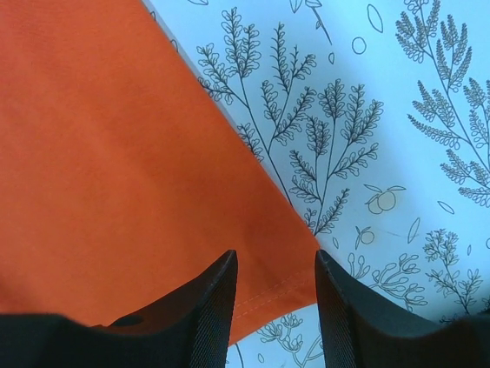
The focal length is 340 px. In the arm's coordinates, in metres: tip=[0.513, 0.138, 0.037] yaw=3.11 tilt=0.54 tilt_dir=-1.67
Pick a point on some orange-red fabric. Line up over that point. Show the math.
Orange-red fabric: at (130, 183)
Where the gripper would land: (273, 238)
Error right in the image ≈ -0.066 m
Error up in the image ≈ 0.029 m
Image right, in the arm's axes = (cos(yaw), sin(yaw)) = (cos(3.11), sin(3.11)) = (-1.000, 0.032)
Image up, in the arm's axes = (-sin(yaw), cos(yaw)) = (-0.032, -1.000)
Move = error right × image right + error up × image up = -0.066 × (-1.000, 0.032) + 0.029 × (-0.032, -1.000) = (0.065, -0.031) m
Target = tip + move = (0.513, 0.138) + (0.065, -0.031) = (0.578, 0.107) m
Length of the move = √(0.065² + (-0.031)²) = 0.072 m
Lined up already (within 0.02 m)? 0.072 ≥ 0.02, so no
